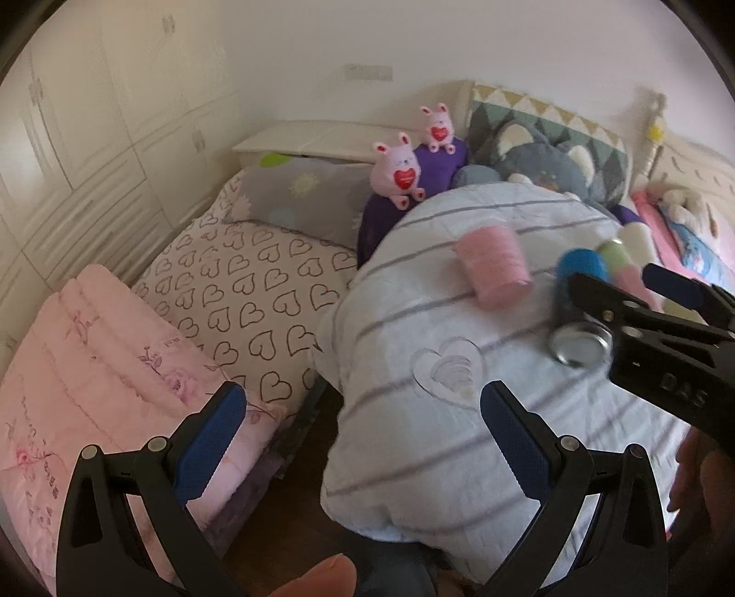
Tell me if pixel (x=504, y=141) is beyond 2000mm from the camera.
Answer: no
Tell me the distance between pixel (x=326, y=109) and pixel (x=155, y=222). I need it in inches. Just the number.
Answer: 45.2
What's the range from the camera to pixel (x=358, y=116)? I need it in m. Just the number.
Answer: 1.235
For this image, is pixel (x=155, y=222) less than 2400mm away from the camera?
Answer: yes
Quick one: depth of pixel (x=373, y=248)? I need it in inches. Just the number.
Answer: 25.7
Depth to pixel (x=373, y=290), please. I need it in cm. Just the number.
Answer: 27.8
